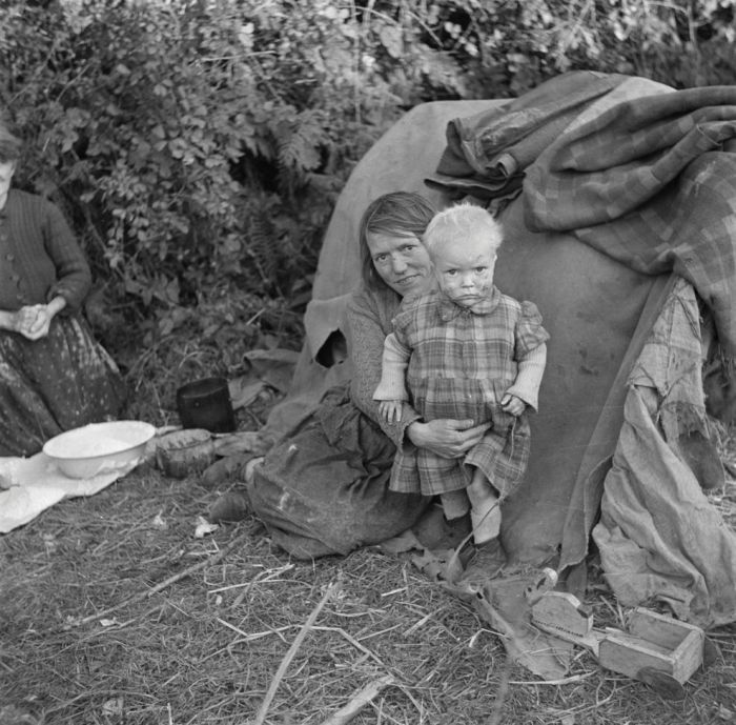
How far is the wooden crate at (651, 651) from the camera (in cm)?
259.2
